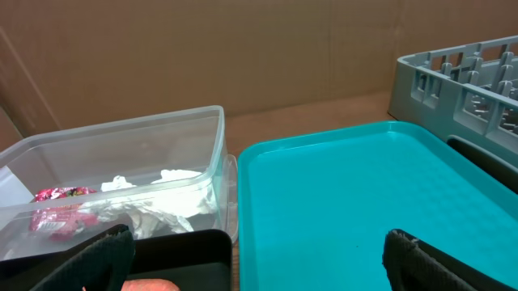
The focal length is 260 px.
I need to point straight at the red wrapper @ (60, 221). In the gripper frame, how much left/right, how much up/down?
left 243mm; down 150mm
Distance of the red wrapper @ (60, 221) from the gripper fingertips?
about 334mm
